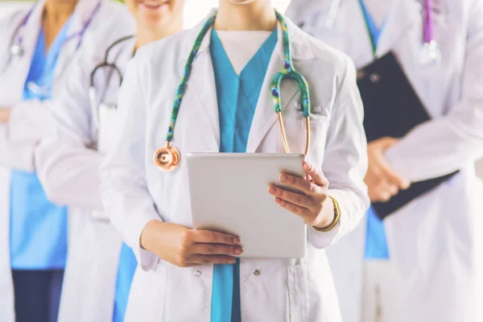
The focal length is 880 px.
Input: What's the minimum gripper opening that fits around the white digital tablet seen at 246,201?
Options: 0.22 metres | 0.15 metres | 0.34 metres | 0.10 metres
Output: 0.15 metres
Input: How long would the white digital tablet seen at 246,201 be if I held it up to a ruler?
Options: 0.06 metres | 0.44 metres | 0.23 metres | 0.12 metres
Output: 0.23 metres
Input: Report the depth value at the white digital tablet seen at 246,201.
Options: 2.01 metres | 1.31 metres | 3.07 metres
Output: 1.31 metres
